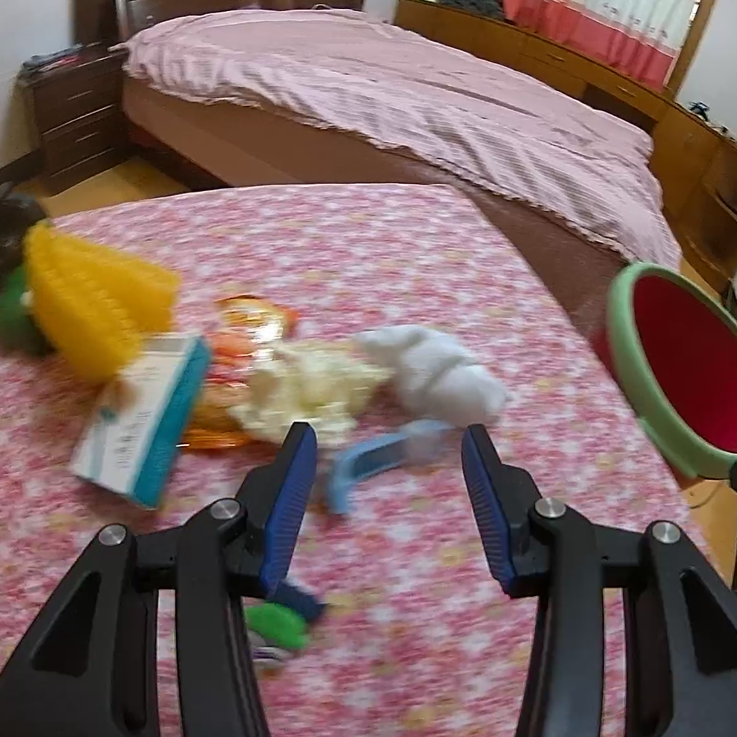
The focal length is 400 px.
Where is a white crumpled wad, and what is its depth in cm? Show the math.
Pixel: (438, 369)
Endpoints: (382, 327), (482, 423)
Apparent size = sqrt((482 - 382)^2 + (423 - 327)^2) = 139 px
True size: about 7.2 cm
Depth = focal length * true size / apparent size = 400 * 7.2 / 139 = 20.7 cm
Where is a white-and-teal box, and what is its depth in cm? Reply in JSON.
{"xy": [146, 415], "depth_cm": 15.1}
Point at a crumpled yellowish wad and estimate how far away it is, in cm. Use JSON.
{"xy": [308, 389], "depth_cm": 17.6}
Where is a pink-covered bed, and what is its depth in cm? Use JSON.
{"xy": [399, 97], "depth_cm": 84.6}
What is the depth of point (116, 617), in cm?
4.1
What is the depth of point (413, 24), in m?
2.576
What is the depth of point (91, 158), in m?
1.170
